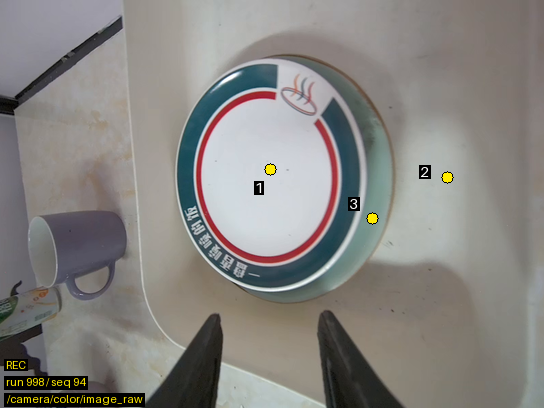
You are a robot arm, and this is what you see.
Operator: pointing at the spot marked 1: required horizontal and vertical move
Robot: Right by 0.1 inches, up by 0.6 inches.
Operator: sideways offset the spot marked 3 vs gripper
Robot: Right by 3.0 inches.
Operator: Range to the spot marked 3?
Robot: 6.5 inches.
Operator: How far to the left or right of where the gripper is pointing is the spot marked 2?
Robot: Right by 5.0 inches.
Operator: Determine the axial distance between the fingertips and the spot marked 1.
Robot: 5.1 inches.
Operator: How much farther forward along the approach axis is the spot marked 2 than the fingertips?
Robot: 3.4 inches.
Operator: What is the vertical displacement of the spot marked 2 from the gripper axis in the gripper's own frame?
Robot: Up by 1.0 inches.
